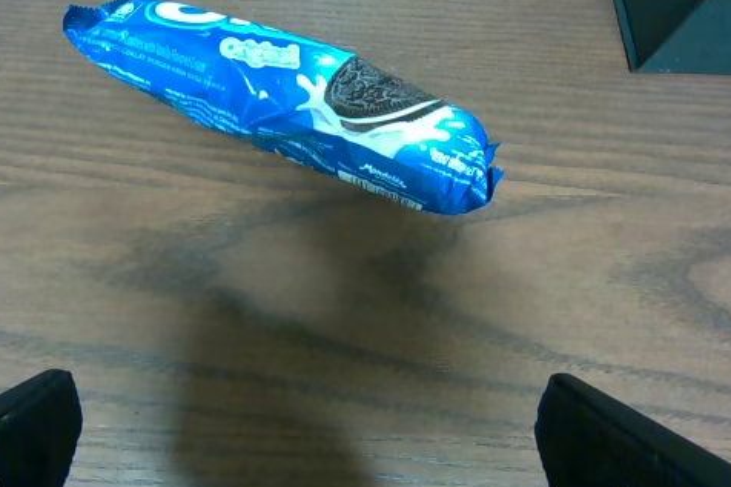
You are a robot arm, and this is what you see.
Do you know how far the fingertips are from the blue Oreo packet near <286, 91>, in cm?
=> 12.9
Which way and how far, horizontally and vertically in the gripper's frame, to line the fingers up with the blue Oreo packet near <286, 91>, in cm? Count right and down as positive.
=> (-0.7, -3.2)
